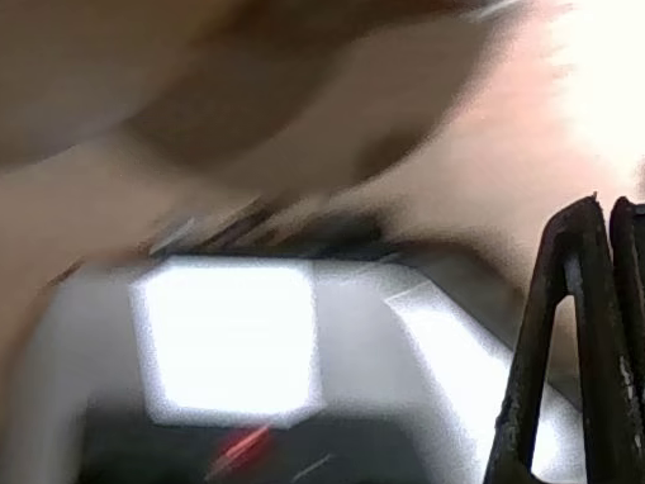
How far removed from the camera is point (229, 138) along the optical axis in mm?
749

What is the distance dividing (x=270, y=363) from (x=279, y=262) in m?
0.07

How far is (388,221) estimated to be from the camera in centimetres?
69.4

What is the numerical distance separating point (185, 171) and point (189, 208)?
3.3 centimetres

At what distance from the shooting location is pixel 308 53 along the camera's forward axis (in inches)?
28.17

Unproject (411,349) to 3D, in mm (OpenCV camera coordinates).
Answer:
(60, 72, 550)

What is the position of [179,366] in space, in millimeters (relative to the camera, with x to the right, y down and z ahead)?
(-98, 89, 621)

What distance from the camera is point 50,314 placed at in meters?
0.67

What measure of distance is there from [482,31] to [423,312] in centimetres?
24.9

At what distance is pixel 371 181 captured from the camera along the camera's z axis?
0.70 meters

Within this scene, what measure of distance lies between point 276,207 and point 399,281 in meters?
0.22

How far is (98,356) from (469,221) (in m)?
0.30

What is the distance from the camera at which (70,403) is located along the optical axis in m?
0.66

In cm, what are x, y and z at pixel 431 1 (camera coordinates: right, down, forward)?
(9.0, -19.7, 66.6)

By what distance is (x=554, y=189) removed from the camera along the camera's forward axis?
2.071 feet

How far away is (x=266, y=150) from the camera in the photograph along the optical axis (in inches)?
29.00

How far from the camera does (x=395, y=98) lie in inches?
26.85
